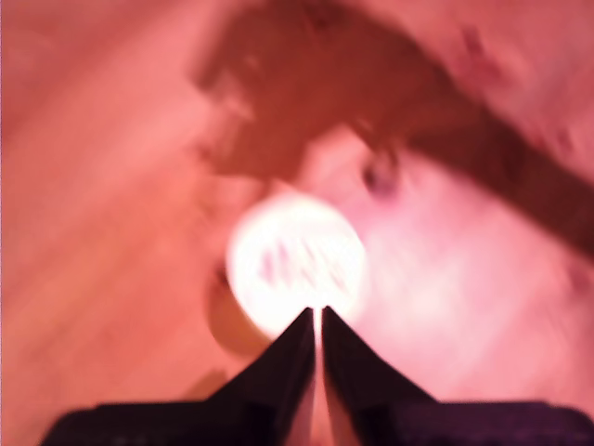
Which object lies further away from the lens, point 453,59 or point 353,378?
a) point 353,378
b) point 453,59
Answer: b)
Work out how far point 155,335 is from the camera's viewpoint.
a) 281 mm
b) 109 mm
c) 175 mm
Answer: a)
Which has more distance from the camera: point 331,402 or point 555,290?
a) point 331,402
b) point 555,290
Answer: b)
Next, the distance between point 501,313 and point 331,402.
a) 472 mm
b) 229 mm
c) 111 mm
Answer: b)
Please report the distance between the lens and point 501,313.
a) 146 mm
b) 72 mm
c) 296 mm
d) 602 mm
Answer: c)
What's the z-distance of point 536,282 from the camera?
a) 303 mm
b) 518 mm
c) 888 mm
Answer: a)
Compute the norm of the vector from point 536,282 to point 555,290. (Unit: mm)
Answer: 14 mm.
